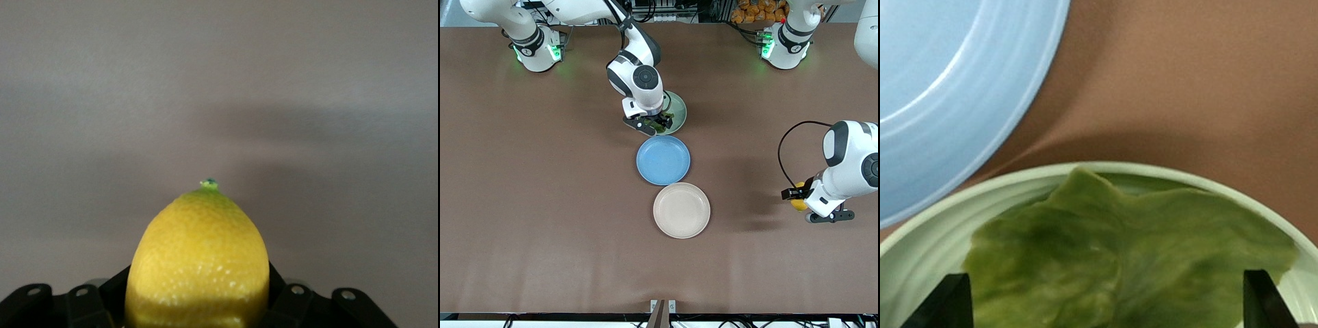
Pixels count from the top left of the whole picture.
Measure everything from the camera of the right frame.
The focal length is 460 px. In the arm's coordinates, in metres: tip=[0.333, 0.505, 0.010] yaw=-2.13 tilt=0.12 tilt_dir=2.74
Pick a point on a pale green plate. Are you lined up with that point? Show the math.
Pale green plate: at (1316, 256)
Spot straight below the gripper: (1109, 271)
Error right in the image ≈ 0.070 m
Error up in the image ≈ 0.013 m
Image right, in the arm's axes = (cos(yaw), sin(yaw)) = (cos(-2.13), sin(-2.13)) = (-0.531, -0.848)
Image up, in the arm's axes = (-sin(yaw), cos(yaw)) = (0.848, -0.531)
Move = error right × image right + error up × image up = 0.070 × (-0.531, -0.848) + 0.013 × (0.848, -0.531) = (-0.026, -0.066) m
New position = tip + move = (0.333, 0.505) + (-0.026, -0.066) = (0.307, 0.439) m
Distance to move = √((-0.026)² + (-0.066)²) = 0.071 m
Lined up (within 0.02 m)? 0.071 ≥ 0.02, so no
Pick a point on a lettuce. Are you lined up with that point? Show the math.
Lettuce: at (1125, 281)
Spot straight below the gripper: (1109, 271)
Error right in the image ≈ 0.006 m
Error up in the image ≈ -0.004 m
Image right, in the arm's axes = (cos(yaw), sin(yaw)) = (cos(-2.13), sin(-2.13)) = (-0.531, -0.848)
Image up, in the arm's axes = (-sin(yaw), cos(yaw)) = (0.848, -0.531)
Move = error right × image right + error up × image up = 0.006 × (-0.531, -0.848) + (-0.004) × (0.848, -0.531) = (-0.007, -0.003) m
New position = tip + move = (0.333, 0.505) + (-0.007, -0.003) = (0.326, 0.502) m
Distance to move = √((-0.007)² + (-0.003)²) = 0.008 m
Lined up (within 0.02 m)? 0.008 < 0.02, so yes
